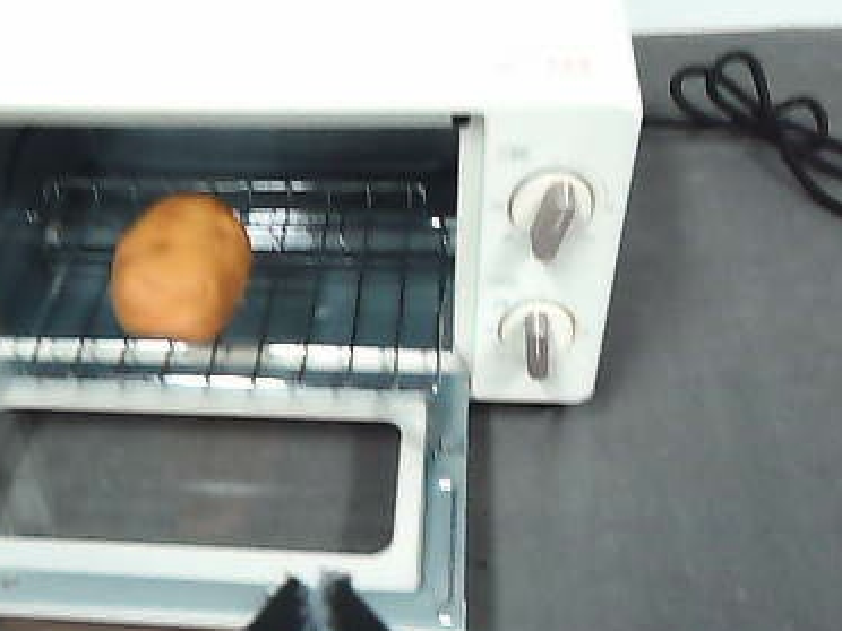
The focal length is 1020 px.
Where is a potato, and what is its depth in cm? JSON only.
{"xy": [182, 265], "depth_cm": 48.9}
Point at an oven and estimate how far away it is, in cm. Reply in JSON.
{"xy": [306, 1], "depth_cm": 49.2}
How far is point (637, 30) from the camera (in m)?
0.852
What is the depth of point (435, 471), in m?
0.518
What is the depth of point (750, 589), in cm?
48.9
